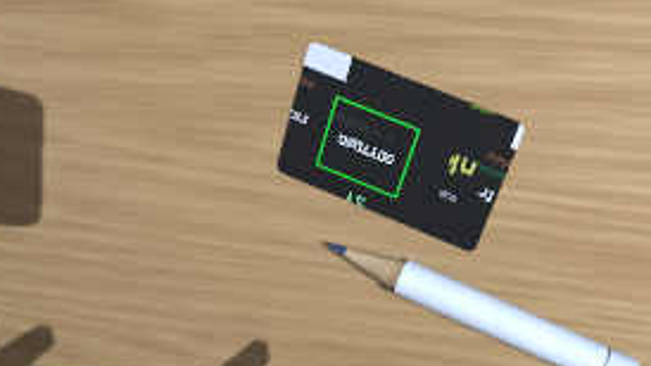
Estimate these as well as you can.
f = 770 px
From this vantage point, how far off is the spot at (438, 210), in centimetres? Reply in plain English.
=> 29.2 centimetres, roughly.
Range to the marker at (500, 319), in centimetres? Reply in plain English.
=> 28.1 centimetres, roughly.
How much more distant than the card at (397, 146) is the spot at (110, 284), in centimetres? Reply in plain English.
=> by 6.9 centimetres
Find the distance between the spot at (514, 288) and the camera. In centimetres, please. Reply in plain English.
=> 29.1 centimetres, roughly.
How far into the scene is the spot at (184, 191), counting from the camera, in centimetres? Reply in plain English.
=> Close to 33.2 centimetres.
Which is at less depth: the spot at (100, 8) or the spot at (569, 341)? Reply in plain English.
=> The spot at (569, 341), by the look of it.
